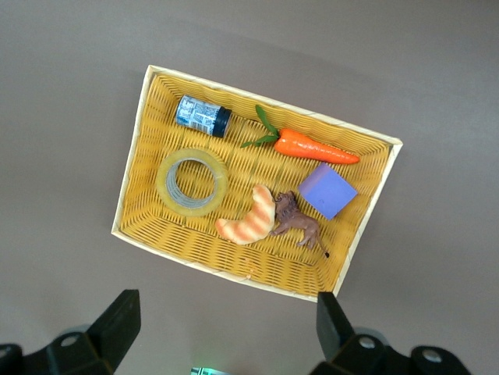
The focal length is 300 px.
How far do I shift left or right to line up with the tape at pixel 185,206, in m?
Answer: 0.093 meters left
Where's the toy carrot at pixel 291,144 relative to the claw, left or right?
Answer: right
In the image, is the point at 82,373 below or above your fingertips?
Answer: below
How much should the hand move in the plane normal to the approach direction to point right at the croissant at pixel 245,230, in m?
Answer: 0.004 meters right, then 0.051 meters down
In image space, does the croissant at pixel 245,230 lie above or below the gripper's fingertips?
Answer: above
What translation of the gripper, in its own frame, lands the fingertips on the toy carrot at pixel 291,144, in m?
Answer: 0.077 meters right, then 0.093 meters up, then 0.322 meters forward
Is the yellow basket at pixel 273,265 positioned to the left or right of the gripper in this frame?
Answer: right
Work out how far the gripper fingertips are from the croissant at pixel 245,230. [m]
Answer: 0.346 meters
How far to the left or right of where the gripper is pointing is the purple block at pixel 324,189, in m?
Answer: 0.126 meters right
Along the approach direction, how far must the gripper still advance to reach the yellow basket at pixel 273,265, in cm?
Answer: 36.0 centimeters
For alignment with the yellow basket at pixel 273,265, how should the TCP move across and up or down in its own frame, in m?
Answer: 0.053 meters right, then 0.118 meters down
